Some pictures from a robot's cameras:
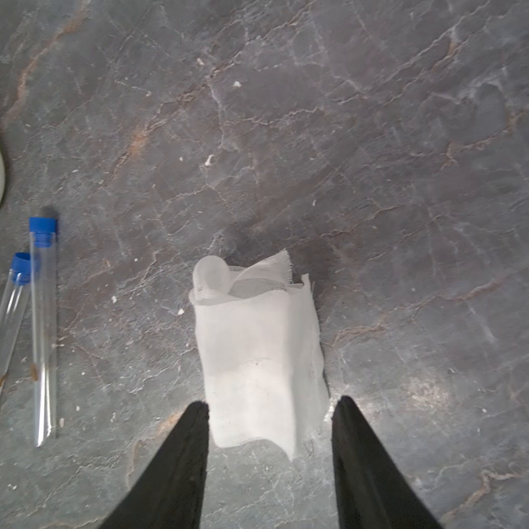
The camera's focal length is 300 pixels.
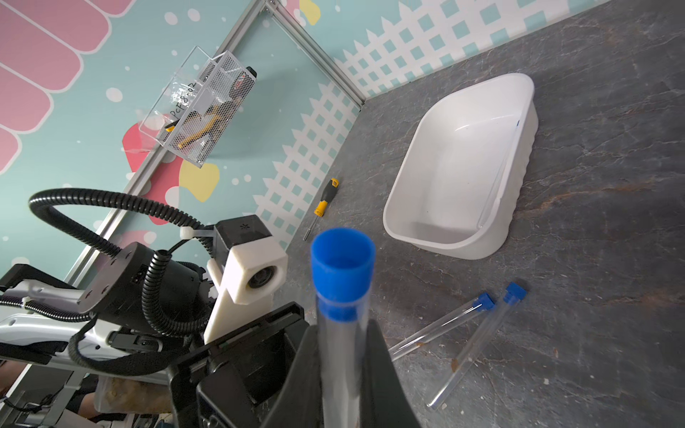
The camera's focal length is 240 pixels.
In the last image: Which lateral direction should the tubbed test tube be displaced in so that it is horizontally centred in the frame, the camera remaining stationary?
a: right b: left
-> b
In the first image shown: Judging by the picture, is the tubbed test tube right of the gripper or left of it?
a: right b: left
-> b
